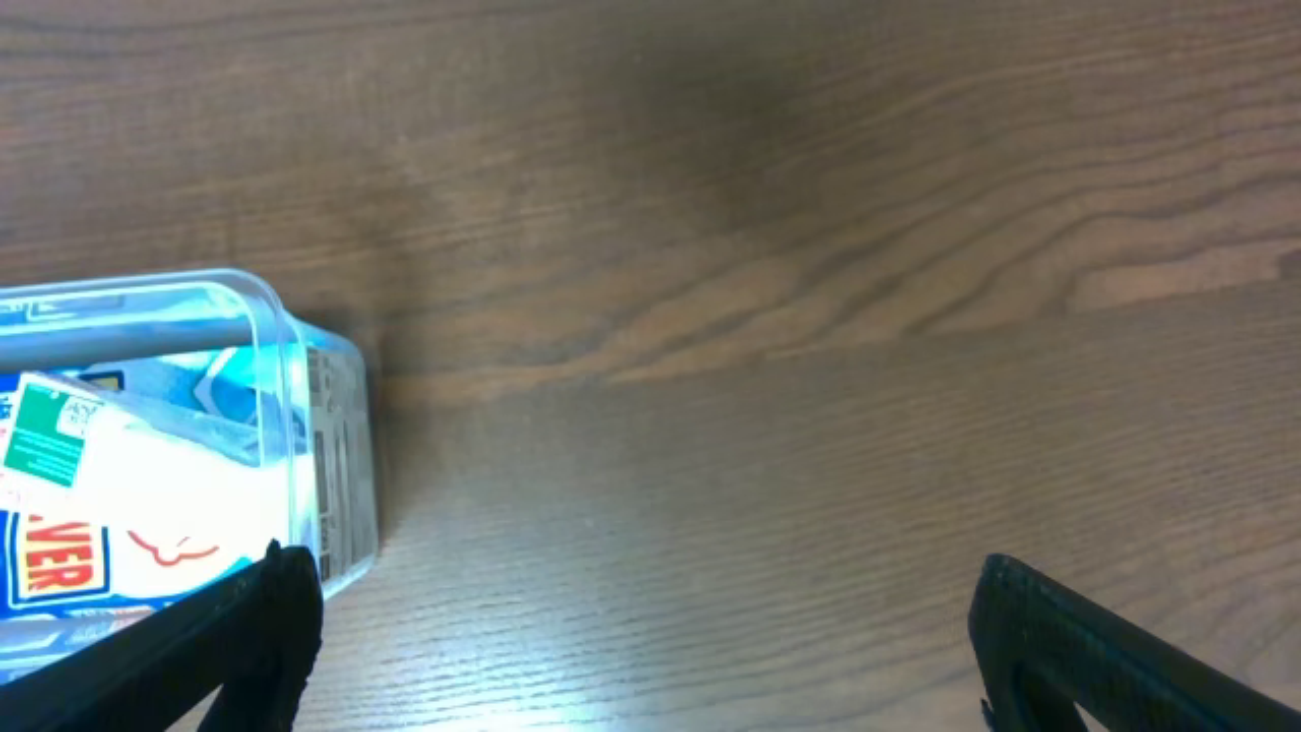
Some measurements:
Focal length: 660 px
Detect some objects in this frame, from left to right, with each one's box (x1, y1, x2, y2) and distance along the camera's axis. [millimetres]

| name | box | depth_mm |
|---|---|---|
| clear plastic container | [0, 270, 378, 683] | 278 |
| white blue packet | [0, 372, 289, 553] | 247 |

